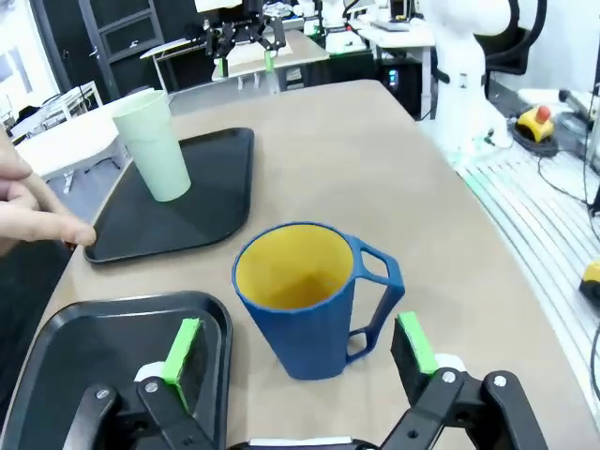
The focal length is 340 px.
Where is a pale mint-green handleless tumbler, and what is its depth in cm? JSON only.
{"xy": [141, 114], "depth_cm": 40.9}
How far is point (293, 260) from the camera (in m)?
0.253
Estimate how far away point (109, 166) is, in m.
2.851
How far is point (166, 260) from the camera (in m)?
0.408
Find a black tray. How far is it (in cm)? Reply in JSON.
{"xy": [95, 341], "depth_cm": 31.5}
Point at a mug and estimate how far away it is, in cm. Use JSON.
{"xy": [294, 274], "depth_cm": 26.0}
